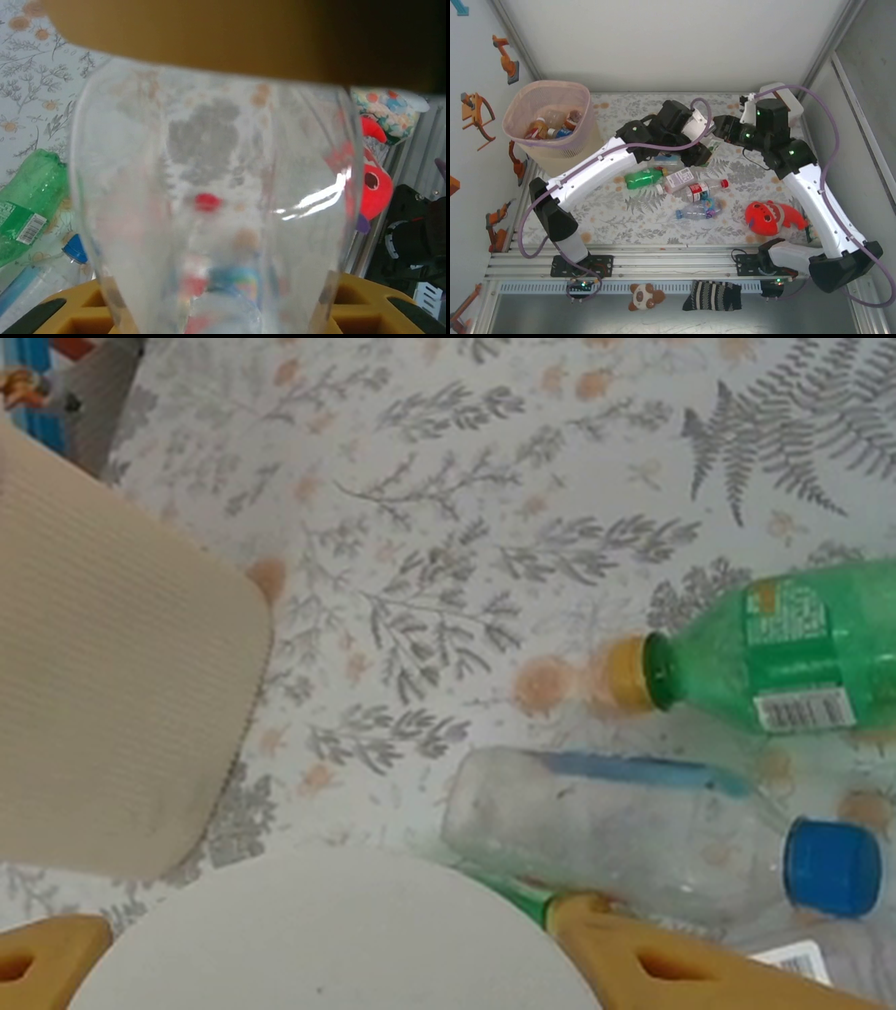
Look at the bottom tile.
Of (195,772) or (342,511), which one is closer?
(195,772)

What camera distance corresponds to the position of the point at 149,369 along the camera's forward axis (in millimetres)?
826

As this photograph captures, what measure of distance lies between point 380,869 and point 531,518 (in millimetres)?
475

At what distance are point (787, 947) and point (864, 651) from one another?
101 mm

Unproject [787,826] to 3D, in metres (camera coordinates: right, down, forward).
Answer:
(0.122, 0.054, 0.407)

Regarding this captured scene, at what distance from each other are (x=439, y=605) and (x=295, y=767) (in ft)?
0.40

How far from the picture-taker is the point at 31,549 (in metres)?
0.48

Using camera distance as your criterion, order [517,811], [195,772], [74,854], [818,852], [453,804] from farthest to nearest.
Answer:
[195,772], [74,854], [453,804], [517,811], [818,852]

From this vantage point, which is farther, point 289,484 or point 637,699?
point 289,484

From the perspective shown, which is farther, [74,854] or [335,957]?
[74,854]

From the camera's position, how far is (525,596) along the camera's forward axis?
531mm

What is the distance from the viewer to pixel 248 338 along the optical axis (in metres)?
0.75

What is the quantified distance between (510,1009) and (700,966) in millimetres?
19

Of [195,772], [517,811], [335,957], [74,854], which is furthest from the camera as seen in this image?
[195,772]

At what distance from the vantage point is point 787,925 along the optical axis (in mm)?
379

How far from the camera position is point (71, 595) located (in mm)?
502

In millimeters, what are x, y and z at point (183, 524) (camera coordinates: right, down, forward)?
(-186, -105, 726)

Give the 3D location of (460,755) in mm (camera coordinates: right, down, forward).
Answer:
(5, 39, 524)

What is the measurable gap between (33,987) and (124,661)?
18.80 inches

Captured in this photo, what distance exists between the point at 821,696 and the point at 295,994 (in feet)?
1.10

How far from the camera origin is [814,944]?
365 mm

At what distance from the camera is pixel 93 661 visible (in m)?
0.52

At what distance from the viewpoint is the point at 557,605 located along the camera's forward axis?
518 millimetres
